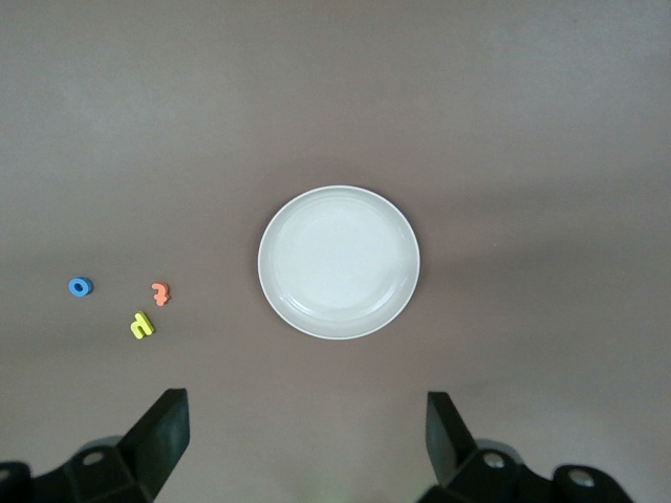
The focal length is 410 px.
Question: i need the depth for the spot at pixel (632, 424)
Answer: About 59.4 cm

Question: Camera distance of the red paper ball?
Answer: Not found

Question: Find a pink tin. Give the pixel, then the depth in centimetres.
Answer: Not in view

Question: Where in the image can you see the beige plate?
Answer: (339, 262)

